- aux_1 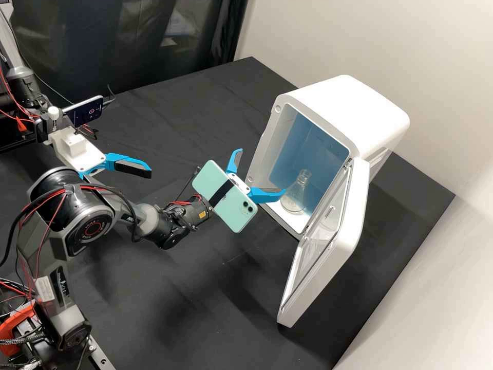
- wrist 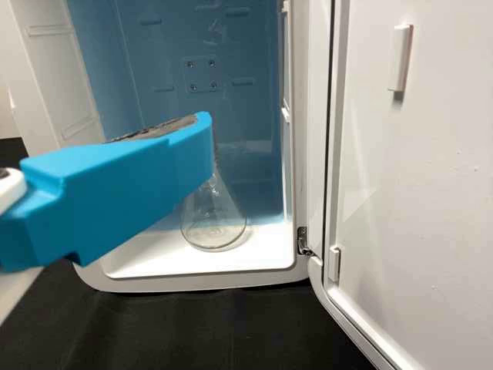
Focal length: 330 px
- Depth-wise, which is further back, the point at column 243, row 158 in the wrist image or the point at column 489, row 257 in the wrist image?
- The point at column 243, row 158 in the wrist image
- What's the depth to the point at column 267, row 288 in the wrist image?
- 387 millimeters
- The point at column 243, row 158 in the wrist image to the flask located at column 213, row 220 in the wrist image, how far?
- 117 millimeters
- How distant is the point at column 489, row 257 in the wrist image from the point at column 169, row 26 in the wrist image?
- 418 millimeters
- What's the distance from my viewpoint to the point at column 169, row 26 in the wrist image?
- 435 millimeters
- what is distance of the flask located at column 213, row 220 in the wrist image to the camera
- 462 millimeters
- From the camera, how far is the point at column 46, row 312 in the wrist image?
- 390 millimeters
